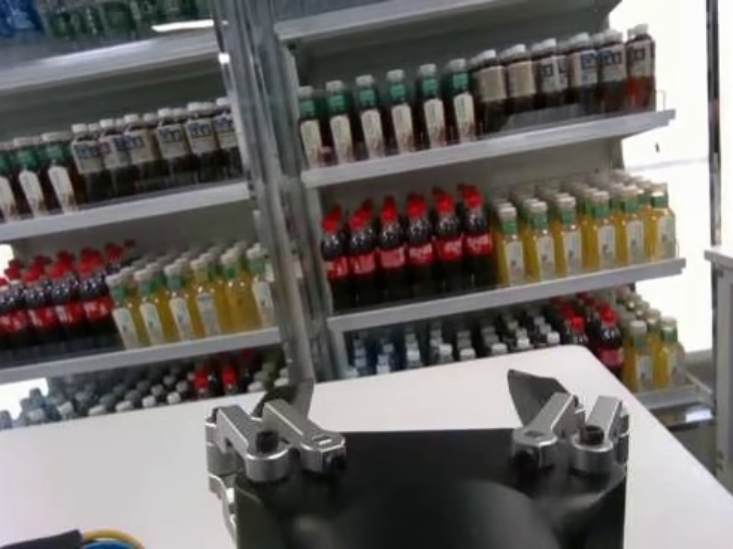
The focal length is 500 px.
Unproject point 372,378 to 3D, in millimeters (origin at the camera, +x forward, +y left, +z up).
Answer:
(683, -10, -143)

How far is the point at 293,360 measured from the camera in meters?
1.145

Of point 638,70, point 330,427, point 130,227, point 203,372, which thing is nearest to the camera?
point 330,427

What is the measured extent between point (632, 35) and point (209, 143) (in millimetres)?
1011

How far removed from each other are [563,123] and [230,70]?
0.746 metres

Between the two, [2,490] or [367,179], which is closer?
[2,490]

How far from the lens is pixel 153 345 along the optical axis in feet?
4.180

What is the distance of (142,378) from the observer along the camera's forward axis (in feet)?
4.920

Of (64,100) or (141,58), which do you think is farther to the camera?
(64,100)

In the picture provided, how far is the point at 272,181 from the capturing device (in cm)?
107.5

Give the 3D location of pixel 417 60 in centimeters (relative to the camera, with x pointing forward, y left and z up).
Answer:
(138.7, -14.5, 60.1)

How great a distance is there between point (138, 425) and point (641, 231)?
1.094m

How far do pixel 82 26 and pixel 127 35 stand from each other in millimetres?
100

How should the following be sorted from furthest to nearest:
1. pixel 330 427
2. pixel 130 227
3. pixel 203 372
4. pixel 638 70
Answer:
pixel 130 227 → pixel 203 372 → pixel 638 70 → pixel 330 427

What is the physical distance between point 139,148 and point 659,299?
156.0cm

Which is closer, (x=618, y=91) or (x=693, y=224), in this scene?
(x=618, y=91)

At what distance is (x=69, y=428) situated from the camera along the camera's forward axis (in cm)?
71.1

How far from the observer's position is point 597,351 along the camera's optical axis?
116.8 cm

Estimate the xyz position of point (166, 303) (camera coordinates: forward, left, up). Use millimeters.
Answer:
(1270, 496, -73)

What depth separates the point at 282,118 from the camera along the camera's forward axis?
1180mm

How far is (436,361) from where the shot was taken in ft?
4.021

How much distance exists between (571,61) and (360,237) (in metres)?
0.631

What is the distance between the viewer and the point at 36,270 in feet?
4.384
